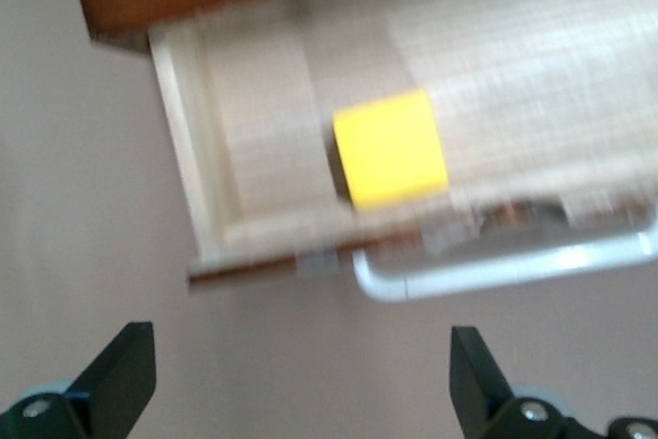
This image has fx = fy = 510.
### In image terms, which way, right or left, should the gripper shift to go from the matte yellow block seen at (x=387, y=138) over to the handle?
Right

### From the camera's view, would pushing the matte yellow block seen at (x=387, y=138) on its right side make it slide toward the handle?
No

